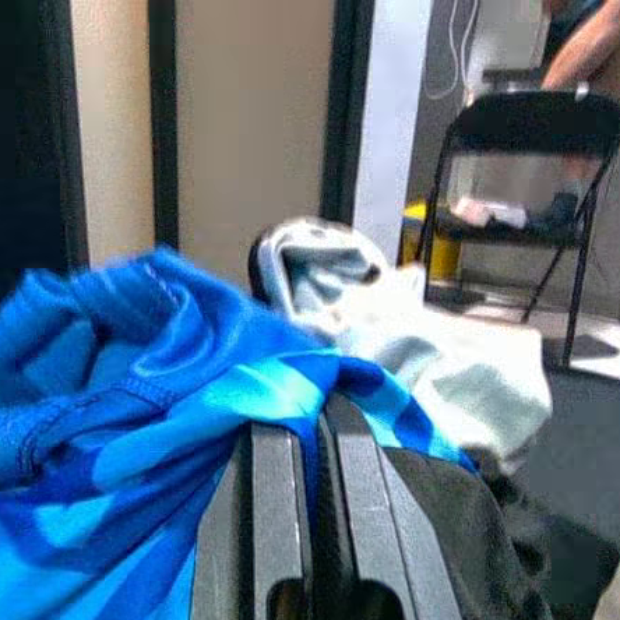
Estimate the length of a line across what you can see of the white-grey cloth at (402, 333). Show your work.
Real size ≈ 15.4 cm
Opposite edges: (257, 248), (547, 417)
Apparent size = sqrt((547 - 257)^2 + (417 - 248)^2) = 336 px
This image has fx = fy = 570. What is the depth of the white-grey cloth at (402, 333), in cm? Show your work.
Depth = focal length * real size / apparent size = 570 * 15.4 / 336 = 26.1 cm
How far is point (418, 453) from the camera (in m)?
0.13
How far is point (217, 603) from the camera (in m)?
0.07
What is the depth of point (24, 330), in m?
0.22
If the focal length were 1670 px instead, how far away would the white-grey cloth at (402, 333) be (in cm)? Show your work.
Depth = focal length * real size / apparent size = 1670 * 15.4 / 336 = 76.5 cm
